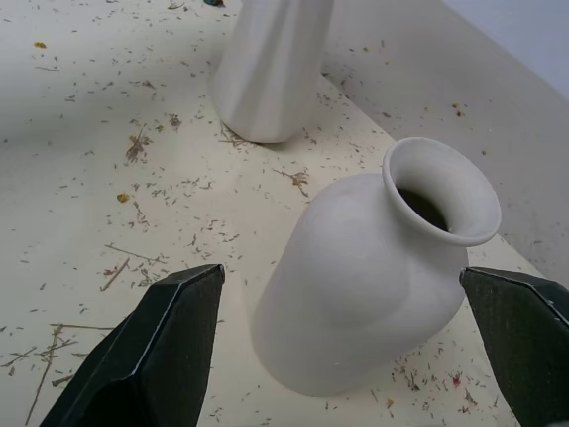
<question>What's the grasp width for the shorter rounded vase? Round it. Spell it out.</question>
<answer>seven centimetres</answer>
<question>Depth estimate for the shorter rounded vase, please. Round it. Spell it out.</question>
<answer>fourteen centimetres</answer>
